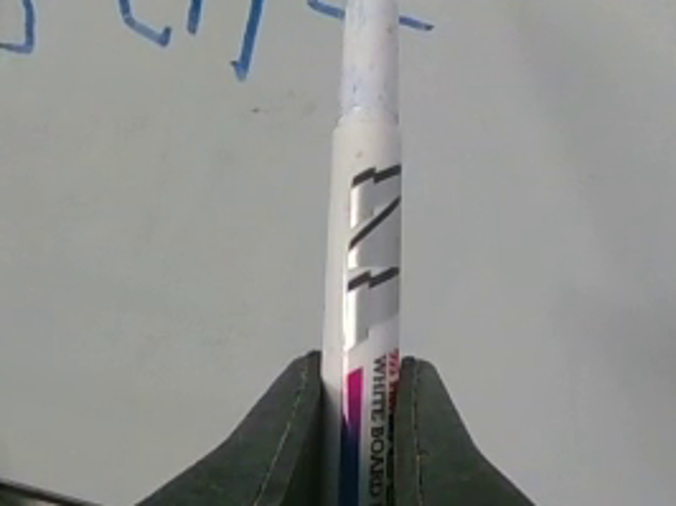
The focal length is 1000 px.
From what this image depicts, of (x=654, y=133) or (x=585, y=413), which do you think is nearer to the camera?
(x=654, y=133)

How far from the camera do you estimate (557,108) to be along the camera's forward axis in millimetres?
216

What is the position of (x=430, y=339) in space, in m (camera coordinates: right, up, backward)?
(0.025, -0.023, -0.268)

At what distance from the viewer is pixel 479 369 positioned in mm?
270

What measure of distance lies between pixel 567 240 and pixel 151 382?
0.14 metres

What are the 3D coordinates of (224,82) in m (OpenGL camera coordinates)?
(-0.026, 0.040, -0.235)

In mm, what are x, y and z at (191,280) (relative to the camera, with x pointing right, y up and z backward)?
(-40, -8, -279)

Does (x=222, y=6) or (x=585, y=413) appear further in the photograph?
(x=585, y=413)

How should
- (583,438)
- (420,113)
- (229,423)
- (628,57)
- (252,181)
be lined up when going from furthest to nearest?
1. (229,423)
2. (583,438)
3. (252,181)
4. (420,113)
5. (628,57)

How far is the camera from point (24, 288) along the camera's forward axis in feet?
0.98

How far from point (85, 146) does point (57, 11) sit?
37 millimetres

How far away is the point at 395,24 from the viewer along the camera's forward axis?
0.15 m

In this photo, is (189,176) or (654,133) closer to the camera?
(654,133)

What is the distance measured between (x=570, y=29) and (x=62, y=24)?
0.12m

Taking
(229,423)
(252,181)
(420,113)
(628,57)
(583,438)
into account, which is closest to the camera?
(628,57)

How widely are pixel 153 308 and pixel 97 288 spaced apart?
0.68 inches

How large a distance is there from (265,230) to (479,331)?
2.46 inches

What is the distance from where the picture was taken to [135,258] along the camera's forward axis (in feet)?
0.92

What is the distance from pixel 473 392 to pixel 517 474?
0.113 feet

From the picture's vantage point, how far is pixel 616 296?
243 mm

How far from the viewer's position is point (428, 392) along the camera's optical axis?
131mm

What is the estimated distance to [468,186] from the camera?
0.23 metres

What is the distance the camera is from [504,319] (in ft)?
0.84
